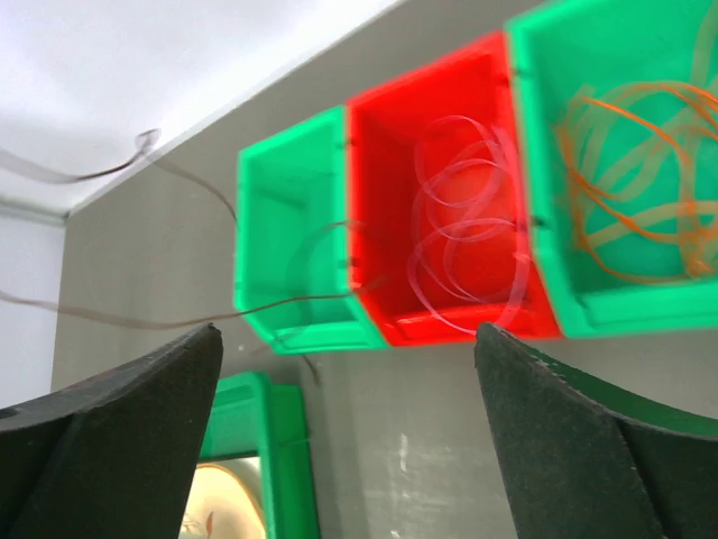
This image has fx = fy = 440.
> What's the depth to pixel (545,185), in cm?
23.1
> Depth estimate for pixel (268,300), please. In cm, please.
37.7
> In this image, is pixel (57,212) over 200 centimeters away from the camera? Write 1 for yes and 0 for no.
0
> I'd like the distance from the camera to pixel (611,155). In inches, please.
11.2
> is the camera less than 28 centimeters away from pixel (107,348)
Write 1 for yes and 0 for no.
0
